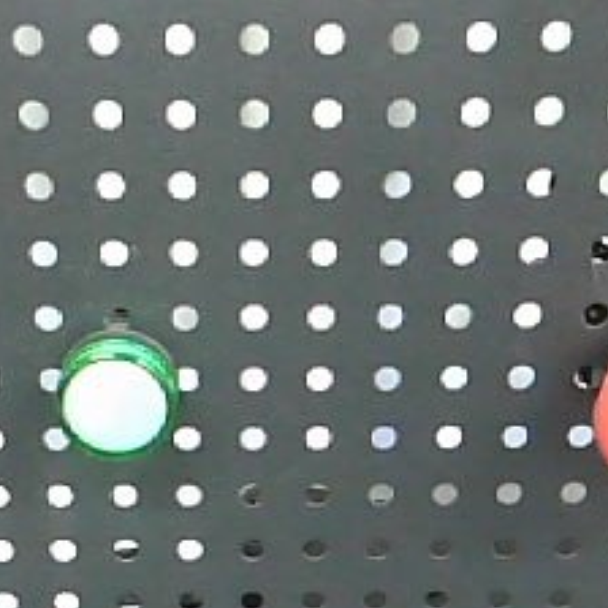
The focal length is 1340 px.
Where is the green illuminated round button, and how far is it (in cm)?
(118, 392), 30.2 cm
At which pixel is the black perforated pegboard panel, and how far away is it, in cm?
(17, 430), 32.0 cm
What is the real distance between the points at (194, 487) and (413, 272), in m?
0.075
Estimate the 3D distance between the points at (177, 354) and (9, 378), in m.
0.040
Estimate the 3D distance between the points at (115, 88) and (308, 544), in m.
0.121
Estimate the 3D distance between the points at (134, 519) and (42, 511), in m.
0.023
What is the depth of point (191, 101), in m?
0.285
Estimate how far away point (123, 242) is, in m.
0.300
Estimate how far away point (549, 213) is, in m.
0.297
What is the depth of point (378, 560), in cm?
33.7
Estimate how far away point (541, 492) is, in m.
0.328
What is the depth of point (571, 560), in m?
0.338
